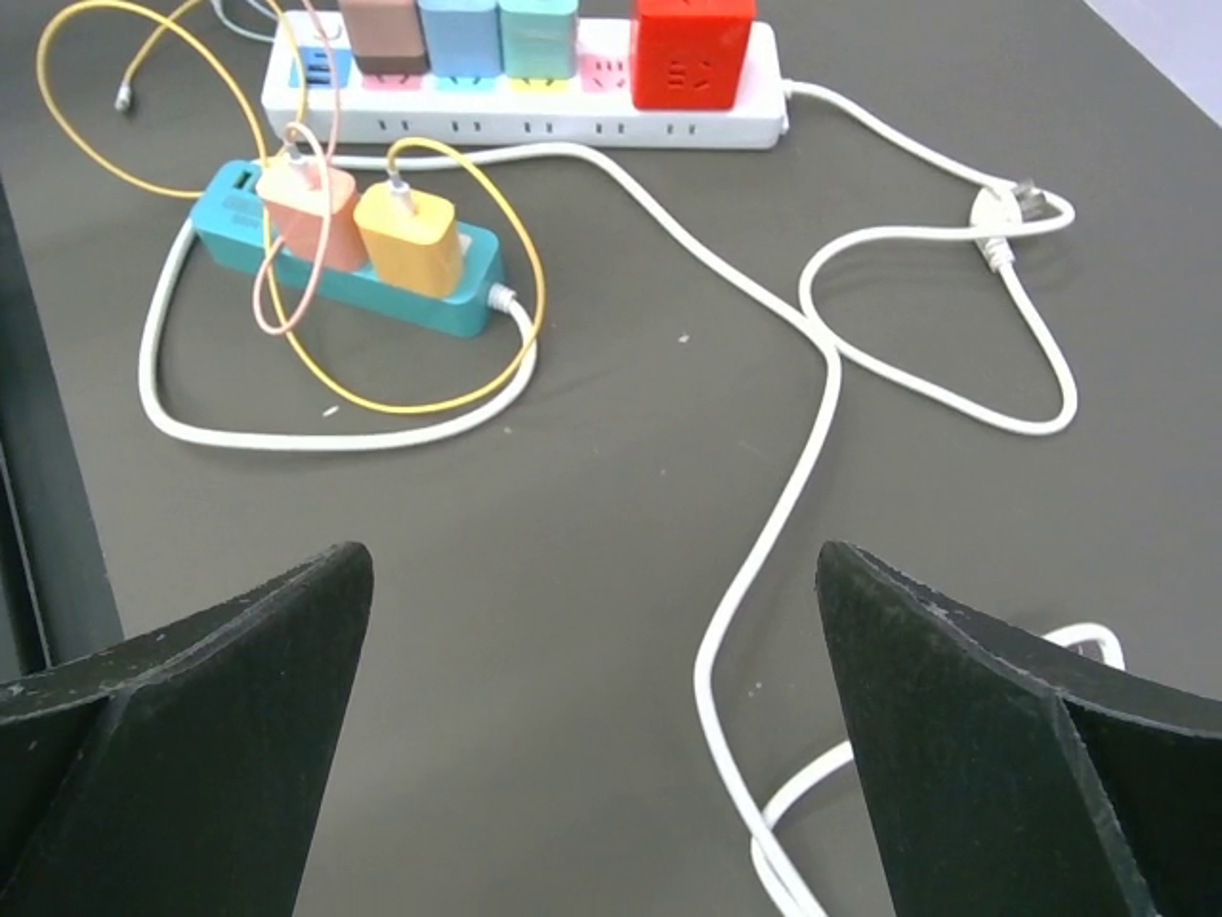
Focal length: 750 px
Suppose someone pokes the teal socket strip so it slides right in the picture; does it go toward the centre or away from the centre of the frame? Toward the centre.
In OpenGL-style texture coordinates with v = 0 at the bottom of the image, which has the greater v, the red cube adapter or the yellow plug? The red cube adapter.
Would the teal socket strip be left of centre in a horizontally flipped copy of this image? No.
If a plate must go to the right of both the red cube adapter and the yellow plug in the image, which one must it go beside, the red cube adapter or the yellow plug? The red cube adapter.
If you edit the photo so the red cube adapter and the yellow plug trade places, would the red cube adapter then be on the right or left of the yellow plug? Left.
